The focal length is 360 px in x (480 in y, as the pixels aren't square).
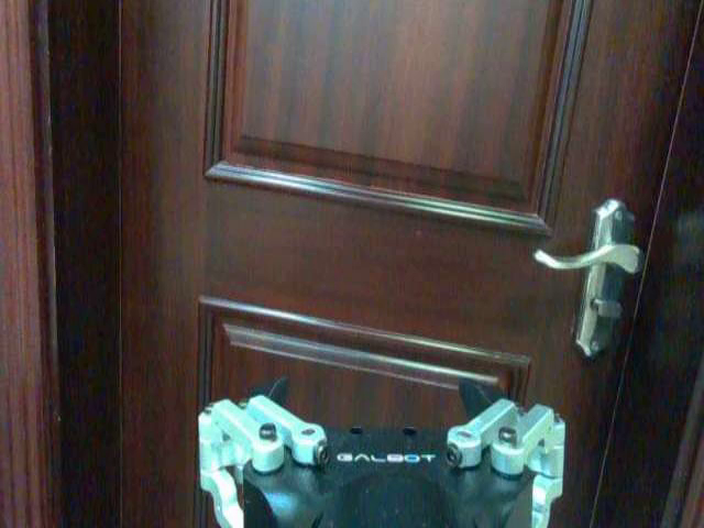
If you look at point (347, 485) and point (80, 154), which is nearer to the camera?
point (347, 485)

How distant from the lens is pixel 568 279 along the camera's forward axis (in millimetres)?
459

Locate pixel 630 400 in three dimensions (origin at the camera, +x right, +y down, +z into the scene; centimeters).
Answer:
(34.1, 12.4, 44.5)

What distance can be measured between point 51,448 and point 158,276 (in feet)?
0.636

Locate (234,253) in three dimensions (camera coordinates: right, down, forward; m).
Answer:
(-0.166, -0.015, 0.490)

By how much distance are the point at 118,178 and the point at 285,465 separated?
18.58 inches

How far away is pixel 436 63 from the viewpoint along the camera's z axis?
0.439m

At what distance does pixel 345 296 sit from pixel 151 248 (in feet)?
0.902

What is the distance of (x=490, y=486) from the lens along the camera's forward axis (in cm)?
12.2

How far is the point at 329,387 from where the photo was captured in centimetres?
51.0

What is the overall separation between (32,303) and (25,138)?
5.27 inches

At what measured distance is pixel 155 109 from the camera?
46.9cm

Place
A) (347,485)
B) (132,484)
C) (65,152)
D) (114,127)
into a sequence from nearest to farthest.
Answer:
(347,485)
(65,152)
(114,127)
(132,484)

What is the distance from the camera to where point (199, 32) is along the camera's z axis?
0.453m

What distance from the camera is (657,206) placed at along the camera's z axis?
433mm

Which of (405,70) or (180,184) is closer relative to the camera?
(405,70)

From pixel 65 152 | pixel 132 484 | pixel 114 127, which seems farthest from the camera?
pixel 132 484

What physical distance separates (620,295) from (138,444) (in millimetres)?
693

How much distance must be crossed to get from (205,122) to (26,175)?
188 mm

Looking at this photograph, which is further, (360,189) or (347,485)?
(360,189)

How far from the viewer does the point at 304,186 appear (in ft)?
1.544

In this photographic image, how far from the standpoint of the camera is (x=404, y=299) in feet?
1.581

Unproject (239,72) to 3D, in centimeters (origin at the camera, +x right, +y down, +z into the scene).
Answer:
(-15.0, -18.7, 45.7)
